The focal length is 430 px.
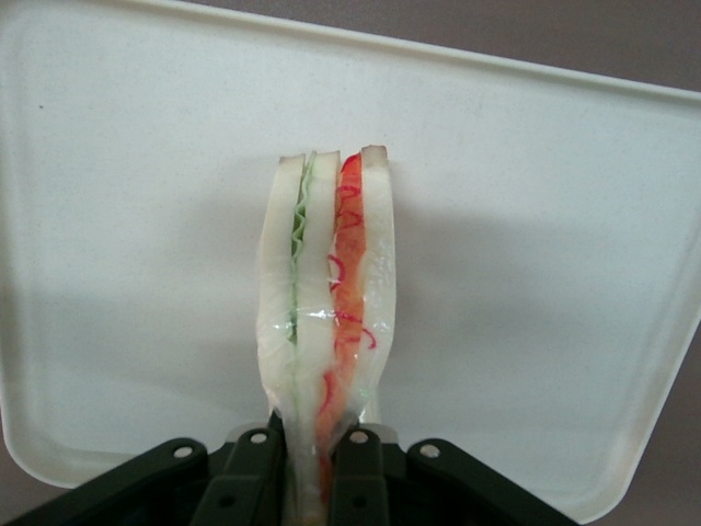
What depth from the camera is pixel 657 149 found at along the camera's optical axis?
8.44 inches

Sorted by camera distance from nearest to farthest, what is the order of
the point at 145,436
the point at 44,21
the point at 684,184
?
the point at 44,21 < the point at 684,184 < the point at 145,436

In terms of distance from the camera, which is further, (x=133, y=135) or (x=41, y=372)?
(x=41, y=372)

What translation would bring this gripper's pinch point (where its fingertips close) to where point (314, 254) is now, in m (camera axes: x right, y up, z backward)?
(-0.001, 0.057, 0.016)

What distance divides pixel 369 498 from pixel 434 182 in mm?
161

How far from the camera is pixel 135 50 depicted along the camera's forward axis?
0.629 ft

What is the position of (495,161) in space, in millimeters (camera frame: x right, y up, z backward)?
(71, 54, -213)

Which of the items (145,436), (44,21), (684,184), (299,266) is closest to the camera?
(299,266)

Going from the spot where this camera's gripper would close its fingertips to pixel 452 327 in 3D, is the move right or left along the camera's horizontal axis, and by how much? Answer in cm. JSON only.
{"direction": "right", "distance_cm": 6.8}

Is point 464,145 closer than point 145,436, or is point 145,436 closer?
point 464,145

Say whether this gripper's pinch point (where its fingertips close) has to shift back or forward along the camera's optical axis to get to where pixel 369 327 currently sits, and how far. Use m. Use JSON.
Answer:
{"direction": "back", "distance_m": 0.026}

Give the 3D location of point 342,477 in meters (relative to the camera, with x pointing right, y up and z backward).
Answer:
(-0.002, -0.046, -0.094)

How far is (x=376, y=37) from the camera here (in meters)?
0.193

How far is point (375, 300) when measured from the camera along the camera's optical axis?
5.48 inches

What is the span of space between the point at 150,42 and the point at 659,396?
1.105 ft

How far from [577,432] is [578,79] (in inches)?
8.15

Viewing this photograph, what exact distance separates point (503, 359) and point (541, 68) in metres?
0.156

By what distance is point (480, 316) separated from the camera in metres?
0.239

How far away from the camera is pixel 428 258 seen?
0.227 m

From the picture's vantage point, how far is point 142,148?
205 mm

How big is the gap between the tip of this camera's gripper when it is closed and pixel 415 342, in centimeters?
9.3

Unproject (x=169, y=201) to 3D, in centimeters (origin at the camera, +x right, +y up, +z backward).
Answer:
(-9.3, 3.4, -21.3)

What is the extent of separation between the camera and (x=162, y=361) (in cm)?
24.0

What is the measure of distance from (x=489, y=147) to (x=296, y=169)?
9.9 cm

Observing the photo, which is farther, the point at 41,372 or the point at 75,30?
the point at 41,372

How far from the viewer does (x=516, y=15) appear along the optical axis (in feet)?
0.636

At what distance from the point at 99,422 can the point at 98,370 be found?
3.5 cm
